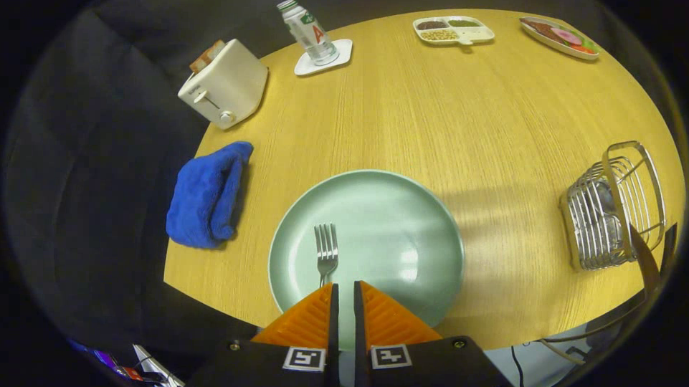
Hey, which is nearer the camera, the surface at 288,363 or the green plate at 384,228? the surface at 288,363
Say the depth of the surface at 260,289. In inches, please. 11.1 inches
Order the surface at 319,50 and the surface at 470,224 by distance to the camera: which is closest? the surface at 470,224
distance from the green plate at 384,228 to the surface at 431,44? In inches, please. 18.0 inches
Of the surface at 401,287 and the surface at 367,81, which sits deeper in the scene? the surface at 367,81
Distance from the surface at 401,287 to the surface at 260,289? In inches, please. 7.5 inches
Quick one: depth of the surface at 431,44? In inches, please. 15.1 inches
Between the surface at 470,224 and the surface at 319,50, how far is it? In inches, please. 19.6 inches
